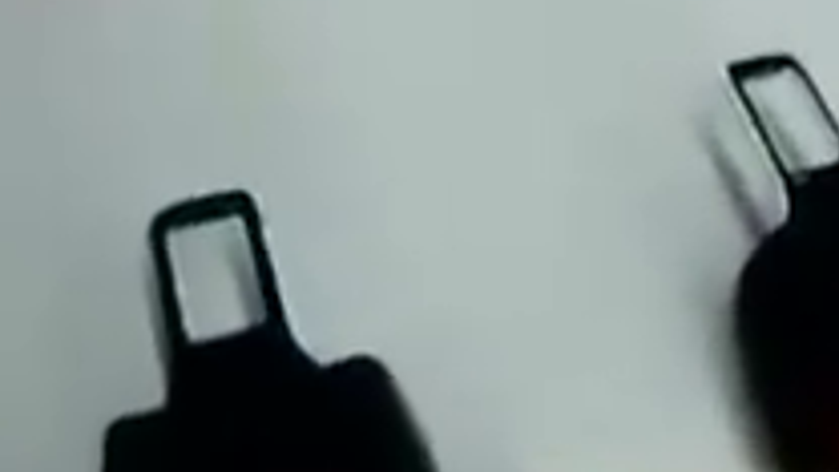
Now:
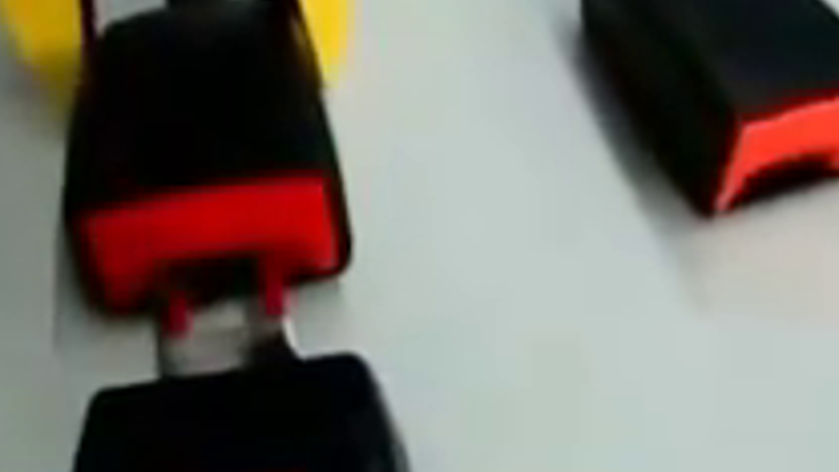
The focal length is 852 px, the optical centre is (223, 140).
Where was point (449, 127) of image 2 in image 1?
out of view
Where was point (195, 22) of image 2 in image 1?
out of view
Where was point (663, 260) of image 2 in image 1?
out of view
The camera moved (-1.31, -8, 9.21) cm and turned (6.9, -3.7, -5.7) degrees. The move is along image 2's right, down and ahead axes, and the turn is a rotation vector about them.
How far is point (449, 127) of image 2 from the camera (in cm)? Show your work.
Match in image 1: out of view, so can't triangulate
Depth by eye ≈ 18.6 cm
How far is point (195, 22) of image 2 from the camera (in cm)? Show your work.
Match in image 1: out of view, so can't triangulate
Depth by eye ≈ 18.5 cm
